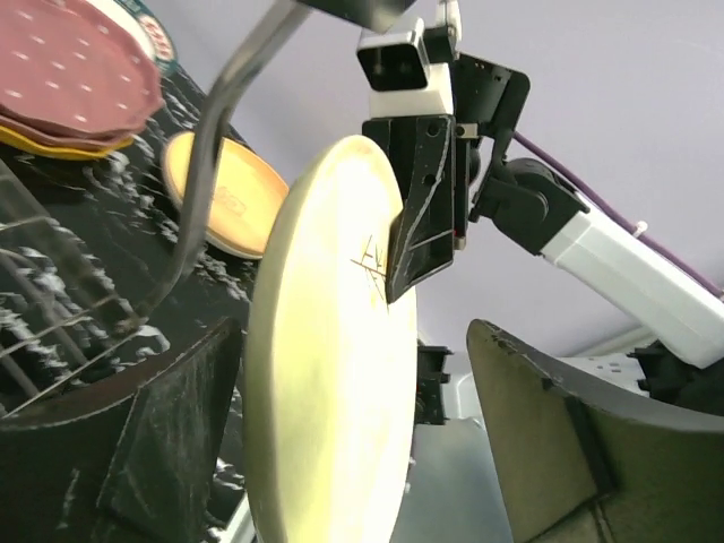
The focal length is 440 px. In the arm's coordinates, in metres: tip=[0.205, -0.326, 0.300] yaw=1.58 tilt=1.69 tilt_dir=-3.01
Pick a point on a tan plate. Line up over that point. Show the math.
Tan plate: at (330, 359)
Spot straight below the gripper: (324, 354)
Gap right in the image ≈ 0.007 m
Gap up in the image ≈ 0.005 m
Image right, in the arm's axes = (cos(yaw), sin(yaw)) = (cos(1.58), sin(1.58)) = (-0.009, 1.000)
Image up, in the arm's axes = (-sin(yaw), cos(yaw)) = (-1.000, -0.009)
Move = gap right × image right + gap up × image up = 0.007 × (-0.009, 1.000) + 0.005 × (-1.000, -0.009) = (-0.005, 0.007) m
Target = tip + move = (0.205, -0.326) + (-0.005, 0.007) = (0.200, -0.319) m
Length of the move = √((-0.005)² + 0.007²) = 0.009 m
Lined up before moving (within 0.02 m)? 0.009 < 0.02, so yes
